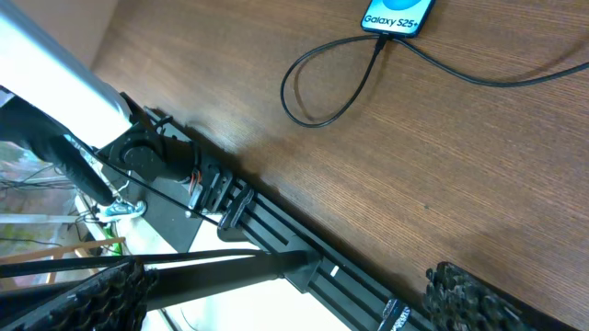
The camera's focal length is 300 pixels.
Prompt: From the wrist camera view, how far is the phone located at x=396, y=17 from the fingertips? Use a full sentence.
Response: From the fingertips, the distance to the phone located at x=396, y=17 comes to 13.7 in.

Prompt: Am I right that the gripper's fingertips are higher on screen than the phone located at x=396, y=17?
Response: No.

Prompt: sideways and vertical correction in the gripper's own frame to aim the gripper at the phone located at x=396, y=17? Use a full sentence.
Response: In the gripper's own frame, pointing the fingers straight at the phone located at x=396, y=17 calls for a shift of 4.7 in to the right and 3.3 in up.

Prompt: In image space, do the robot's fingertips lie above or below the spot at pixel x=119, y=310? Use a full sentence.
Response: The robot's fingertips appear above the spot at pixel x=119, y=310 in the shot.

